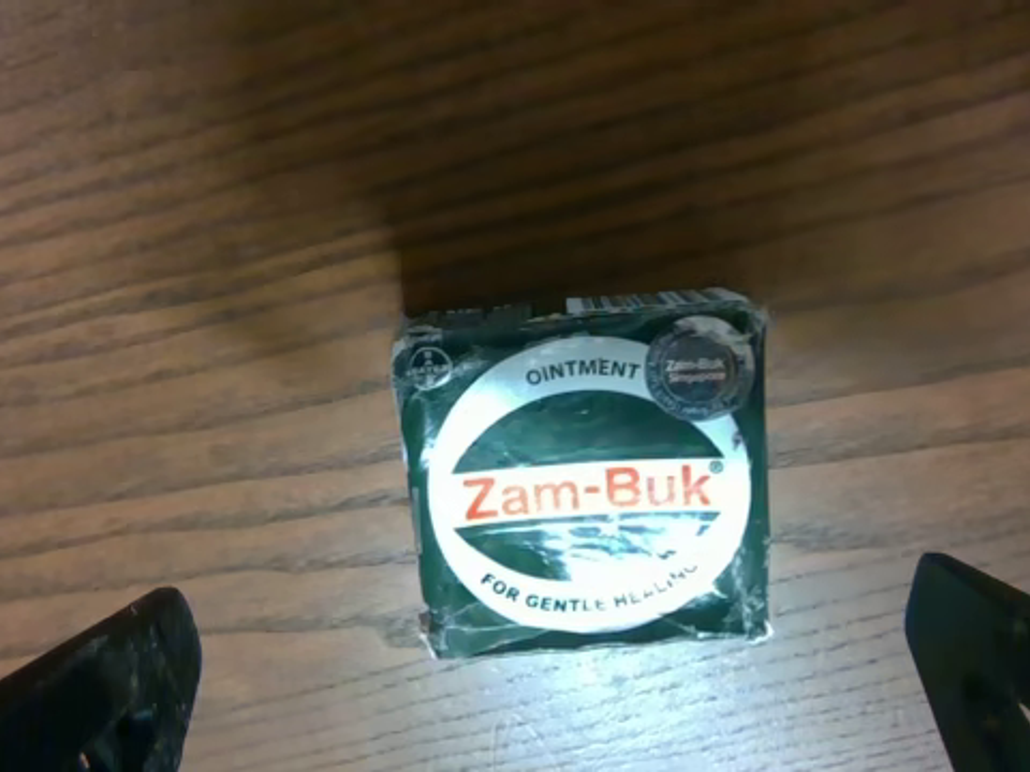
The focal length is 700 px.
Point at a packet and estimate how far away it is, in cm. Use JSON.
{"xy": [580, 410], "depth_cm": 11.8}
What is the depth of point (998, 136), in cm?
12.7
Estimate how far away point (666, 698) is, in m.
0.156
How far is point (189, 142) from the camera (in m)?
0.133
